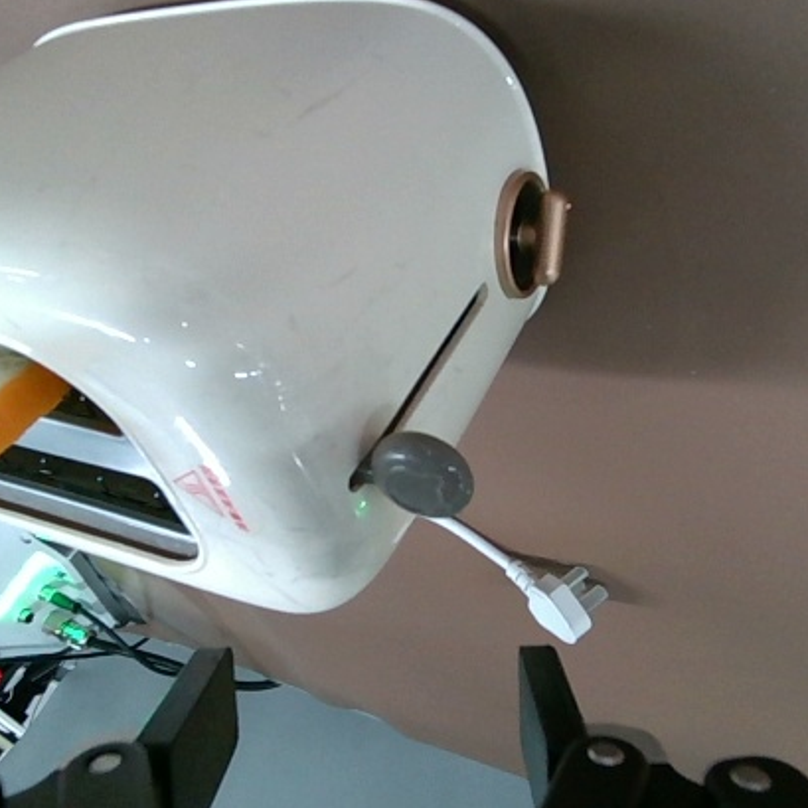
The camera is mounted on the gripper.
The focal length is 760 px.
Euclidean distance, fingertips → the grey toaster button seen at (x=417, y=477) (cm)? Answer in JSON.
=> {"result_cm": 4.0}
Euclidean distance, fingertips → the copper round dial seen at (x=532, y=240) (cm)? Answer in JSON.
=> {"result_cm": 13.9}
